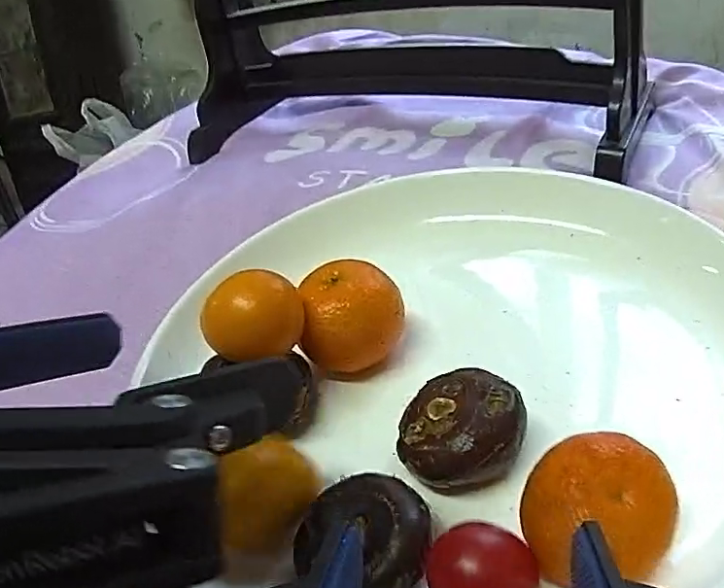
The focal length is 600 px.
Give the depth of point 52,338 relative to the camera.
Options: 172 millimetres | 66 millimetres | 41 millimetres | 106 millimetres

172 millimetres

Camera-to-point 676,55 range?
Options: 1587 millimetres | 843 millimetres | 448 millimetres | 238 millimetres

843 millimetres

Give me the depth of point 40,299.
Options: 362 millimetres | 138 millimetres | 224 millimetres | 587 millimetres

362 millimetres

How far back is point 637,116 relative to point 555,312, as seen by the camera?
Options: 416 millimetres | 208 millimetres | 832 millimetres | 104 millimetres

104 millimetres

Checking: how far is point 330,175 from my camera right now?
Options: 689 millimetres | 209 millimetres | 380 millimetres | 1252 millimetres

380 millimetres

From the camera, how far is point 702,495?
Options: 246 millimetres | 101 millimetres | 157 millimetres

157 millimetres

